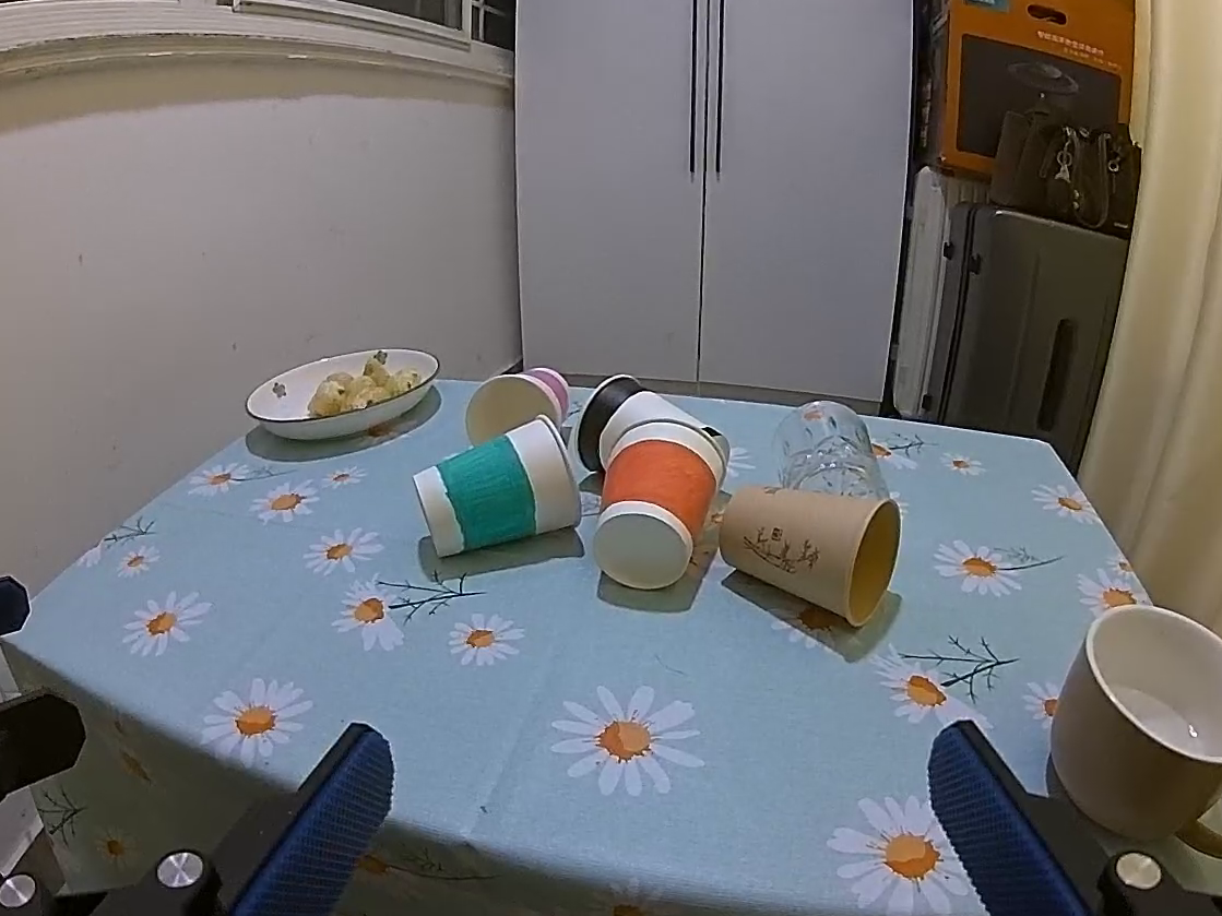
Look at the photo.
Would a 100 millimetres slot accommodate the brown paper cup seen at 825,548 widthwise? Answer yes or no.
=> yes
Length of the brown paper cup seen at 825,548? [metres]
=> About 0.100 metres, I think.
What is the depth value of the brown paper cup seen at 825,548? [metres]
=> It's about 0.331 metres away.
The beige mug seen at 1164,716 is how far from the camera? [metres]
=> Its depth is about 0.241 metres.
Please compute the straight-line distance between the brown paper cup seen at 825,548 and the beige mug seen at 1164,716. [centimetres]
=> roughly 19.5 centimetres
